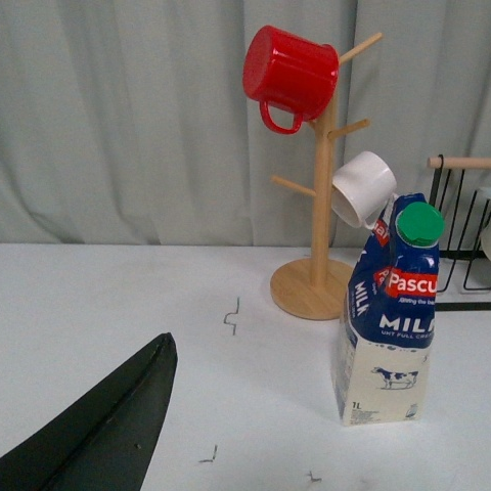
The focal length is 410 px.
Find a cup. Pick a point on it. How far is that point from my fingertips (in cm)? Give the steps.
Where the fingertips would meet: pixel (334, 337), depth ~ 10.2 cm
Cup: pixel (291, 71), depth ~ 35.7 cm
Ahead = object depth - fingertip depth = 35.7 - 10.2 = 25.5 cm
Right of the fingertips ~ -1.6 cm
Down from the fingertips ~ -18.0 cm
Total distance = sqrt(ahead**2 + right**2 + down**2) = sqrt(25.5**2 + (-1.6)**2 + (-18.0)**2) = 31.3 cm
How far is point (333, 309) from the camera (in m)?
0.49
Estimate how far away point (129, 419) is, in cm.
7.7
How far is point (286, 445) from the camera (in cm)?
35.8
